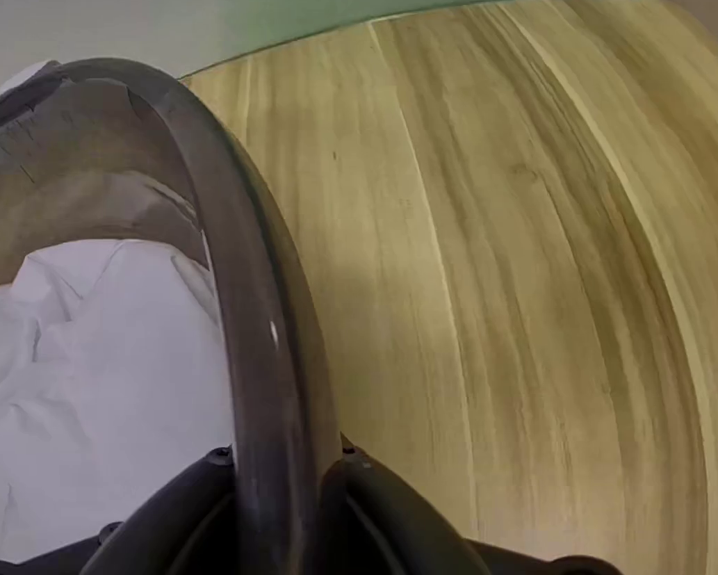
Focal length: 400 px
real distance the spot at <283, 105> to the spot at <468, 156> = 16.8 cm.
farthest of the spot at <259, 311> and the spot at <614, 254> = The spot at <614, 254>.
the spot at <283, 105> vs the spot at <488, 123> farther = The spot at <283, 105>.
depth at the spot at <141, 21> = 30.3 cm.
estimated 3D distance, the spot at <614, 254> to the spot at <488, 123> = 13.0 cm.
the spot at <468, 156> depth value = 26.1 cm.
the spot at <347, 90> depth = 31.1 cm.
